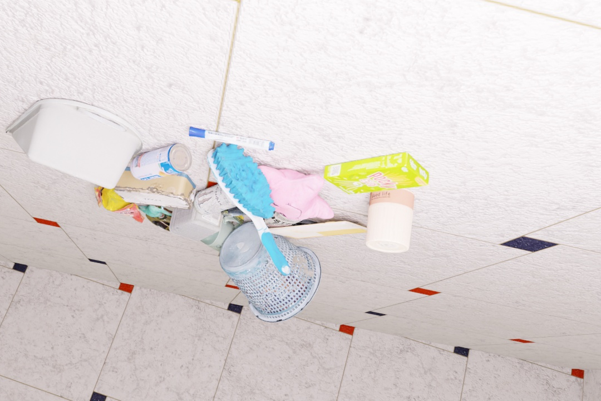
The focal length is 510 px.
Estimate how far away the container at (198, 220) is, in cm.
121.2
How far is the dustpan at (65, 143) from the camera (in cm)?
97.5
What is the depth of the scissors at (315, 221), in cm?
123.3
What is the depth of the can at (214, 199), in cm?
109.6
